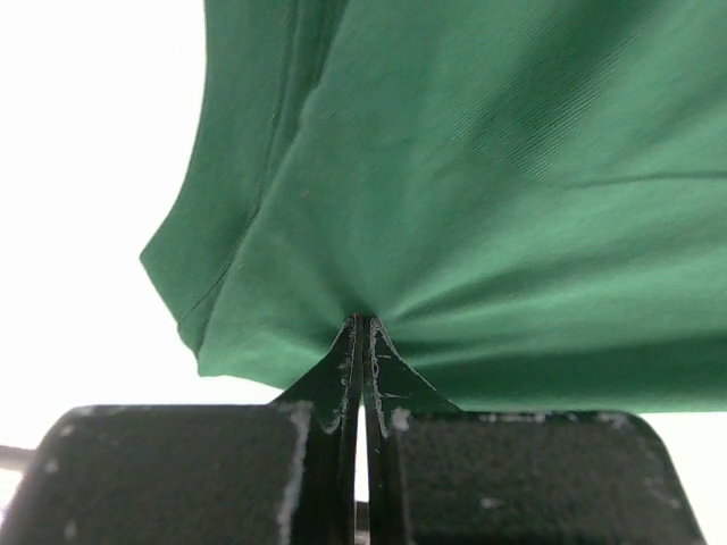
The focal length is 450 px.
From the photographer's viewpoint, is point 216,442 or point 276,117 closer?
point 216,442

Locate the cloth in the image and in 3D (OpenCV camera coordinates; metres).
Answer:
(476, 193), at (0.030, -0.021, 0.119)

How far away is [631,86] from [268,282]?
0.110 meters

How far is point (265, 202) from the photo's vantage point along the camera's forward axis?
12.6cm

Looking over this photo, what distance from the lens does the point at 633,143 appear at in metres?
0.108

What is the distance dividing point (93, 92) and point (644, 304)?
17.2cm

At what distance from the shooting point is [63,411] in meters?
0.228

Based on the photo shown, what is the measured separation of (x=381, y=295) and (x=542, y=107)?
2.73 inches

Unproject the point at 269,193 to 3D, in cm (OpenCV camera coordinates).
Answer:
(-2.7, -2.2, 12.5)

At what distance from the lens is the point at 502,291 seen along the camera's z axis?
0.444 feet

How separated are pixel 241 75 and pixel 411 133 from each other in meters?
0.044

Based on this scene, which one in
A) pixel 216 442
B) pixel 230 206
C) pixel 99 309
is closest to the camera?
pixel 216 442

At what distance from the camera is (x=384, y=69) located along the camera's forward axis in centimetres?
10.3

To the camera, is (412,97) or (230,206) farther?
(230,206)

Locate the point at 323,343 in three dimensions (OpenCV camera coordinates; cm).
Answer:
(-1.5, 2.5, 15.5)

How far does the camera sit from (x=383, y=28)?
9.7 cm

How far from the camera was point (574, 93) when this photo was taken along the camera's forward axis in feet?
0.334

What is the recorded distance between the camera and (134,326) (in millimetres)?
178
